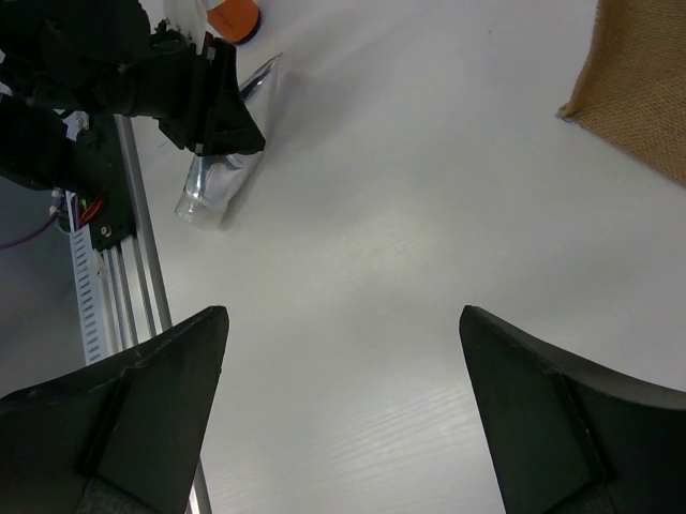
Where along the depth axis is point x=585, y=47, counting from the camera? (Unit: inches) No need to be exact. -> 13 in.
Judge whether point x=181, y=434 lies more than 2 in away from the camera. Write 1 for yes and 0 for no. -> 1
Estimate the distance from the camera to point x=549, y=197. (Unit: inches) No need to be exact. -> 13 in.
Quick one: point x=427, y=142 nearer the lens than point x=172, y=283? Write 1 for yes and 0 for no. -> 1
Find the depth of point x=507, y=303. (Unit: inches) No need to be exact. -> 13 in.
I'd like the distance from the camera to point x=554, y=200. (Unit: inches) No need to be exact. -> 13 in.
How far is point x=549, y=197 located from point x=172, y=283? (Unit: inches) No need to be exact. -> 16 in.
